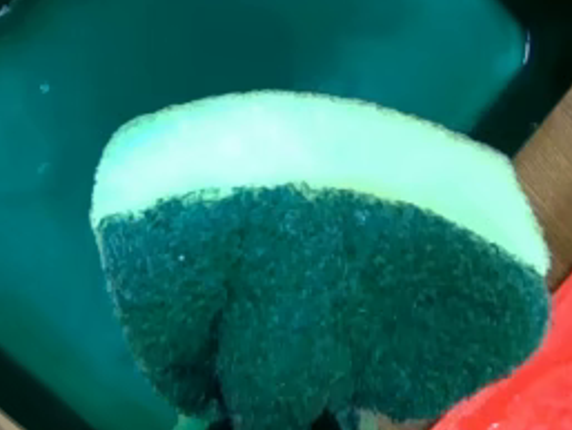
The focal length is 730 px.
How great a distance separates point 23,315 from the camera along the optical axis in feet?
0.885

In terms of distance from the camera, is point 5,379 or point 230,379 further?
point 5,379

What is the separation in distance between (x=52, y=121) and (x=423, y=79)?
15.7cm

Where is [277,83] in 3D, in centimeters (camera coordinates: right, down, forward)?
(-0.4, -5.4, 29.6)

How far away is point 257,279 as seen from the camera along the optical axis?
74mm

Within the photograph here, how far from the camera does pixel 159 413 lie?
11.22 inches

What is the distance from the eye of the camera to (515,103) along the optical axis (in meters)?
0.315

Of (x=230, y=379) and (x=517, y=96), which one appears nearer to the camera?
(x=230, y=379)

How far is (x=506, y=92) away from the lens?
324 millimetres

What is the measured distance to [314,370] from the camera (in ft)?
0.261

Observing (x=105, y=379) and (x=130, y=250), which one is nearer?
(x=130, y=250)

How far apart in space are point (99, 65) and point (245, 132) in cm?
21.8

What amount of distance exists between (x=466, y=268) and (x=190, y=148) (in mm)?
30

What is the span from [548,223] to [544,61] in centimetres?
7.6

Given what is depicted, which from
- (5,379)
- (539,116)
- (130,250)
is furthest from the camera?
(539,116)

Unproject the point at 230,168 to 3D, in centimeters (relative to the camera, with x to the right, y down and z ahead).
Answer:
(-0.5, -0.5, 7.0)

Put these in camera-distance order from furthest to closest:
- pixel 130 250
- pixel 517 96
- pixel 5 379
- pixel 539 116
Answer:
pixel 517 96 → pixel 539 116 → pixel 5 379 → pixel 130 250

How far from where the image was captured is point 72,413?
274 mm

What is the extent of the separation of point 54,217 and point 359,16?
15.0 centimetres

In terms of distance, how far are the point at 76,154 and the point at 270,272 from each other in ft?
0.712

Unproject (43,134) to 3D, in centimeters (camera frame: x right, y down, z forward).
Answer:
(-9.1, -3.0, 27.0)

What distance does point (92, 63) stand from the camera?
0.275 metres

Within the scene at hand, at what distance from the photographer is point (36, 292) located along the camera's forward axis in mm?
271
